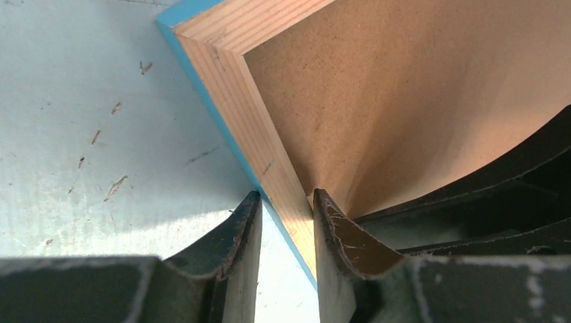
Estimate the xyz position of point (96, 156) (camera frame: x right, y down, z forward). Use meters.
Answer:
(-0.060, -0.001, 0.108)

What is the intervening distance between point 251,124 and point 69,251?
0.077 m

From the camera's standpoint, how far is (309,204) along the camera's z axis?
16.6 cm

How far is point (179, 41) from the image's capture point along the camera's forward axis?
97 millimetres

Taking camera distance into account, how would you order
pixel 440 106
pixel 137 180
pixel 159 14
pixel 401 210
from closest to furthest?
pixel 159 14
pixel 137 180
pixel 401 210
pixel 440 106

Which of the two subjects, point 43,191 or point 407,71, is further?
point 407,71

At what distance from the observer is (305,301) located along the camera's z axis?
21.7 centimetres

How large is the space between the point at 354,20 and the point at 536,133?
0.099m

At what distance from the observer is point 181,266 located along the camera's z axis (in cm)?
7.1

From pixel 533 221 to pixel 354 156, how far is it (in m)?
0.081

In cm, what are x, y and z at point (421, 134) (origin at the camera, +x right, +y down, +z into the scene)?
(7.7, -1.5, 18.8)

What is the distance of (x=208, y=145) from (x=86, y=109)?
0.041 m

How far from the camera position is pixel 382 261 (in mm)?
72

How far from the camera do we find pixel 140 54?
0.100 metres

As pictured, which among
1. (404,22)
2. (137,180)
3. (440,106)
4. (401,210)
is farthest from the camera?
(440,106)

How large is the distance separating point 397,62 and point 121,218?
132 millimetres

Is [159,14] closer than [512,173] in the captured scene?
Yes

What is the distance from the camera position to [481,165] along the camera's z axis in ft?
0.794

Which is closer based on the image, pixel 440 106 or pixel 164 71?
pixel 164 71

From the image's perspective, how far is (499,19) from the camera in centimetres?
17.2

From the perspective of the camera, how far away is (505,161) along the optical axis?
0.493 ft

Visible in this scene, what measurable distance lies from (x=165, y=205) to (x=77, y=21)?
0.223 feet

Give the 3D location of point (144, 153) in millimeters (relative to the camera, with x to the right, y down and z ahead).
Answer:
(-48, -3, 115)
